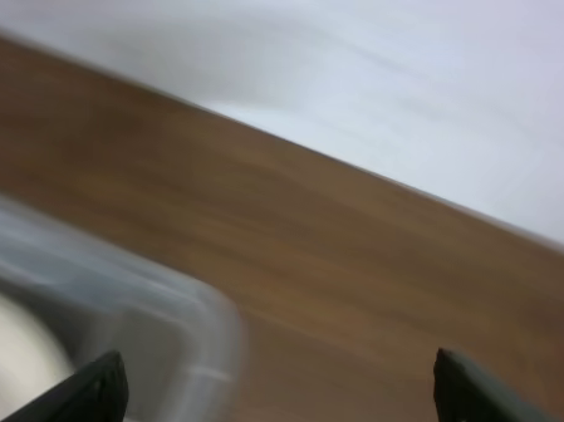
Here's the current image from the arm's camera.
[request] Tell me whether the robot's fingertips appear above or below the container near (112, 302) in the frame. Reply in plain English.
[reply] In the frame, the robot's fingertips are below the container near (112, 302).
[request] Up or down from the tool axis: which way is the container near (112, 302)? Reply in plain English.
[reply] Go down.
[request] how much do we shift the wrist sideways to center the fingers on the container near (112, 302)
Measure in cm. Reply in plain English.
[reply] I'd say 11.8 centimetres to the left.
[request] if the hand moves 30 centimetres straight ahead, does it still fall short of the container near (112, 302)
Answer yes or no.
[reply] No.
